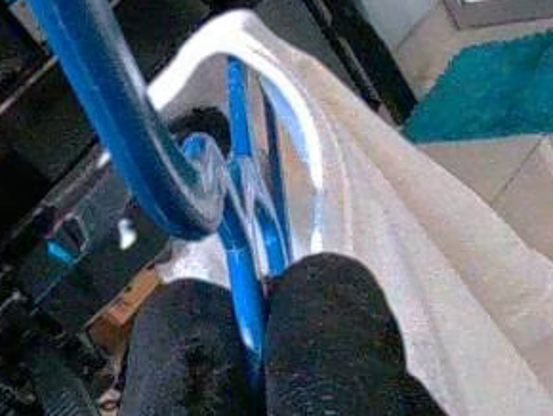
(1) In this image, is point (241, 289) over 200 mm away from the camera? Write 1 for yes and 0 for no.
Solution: 0
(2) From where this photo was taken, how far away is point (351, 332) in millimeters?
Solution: 75
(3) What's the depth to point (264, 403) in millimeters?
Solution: 73
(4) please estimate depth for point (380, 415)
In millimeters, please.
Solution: 64
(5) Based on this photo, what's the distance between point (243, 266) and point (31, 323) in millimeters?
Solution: 104
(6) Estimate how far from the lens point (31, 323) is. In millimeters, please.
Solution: 175
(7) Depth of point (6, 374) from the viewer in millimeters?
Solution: 174
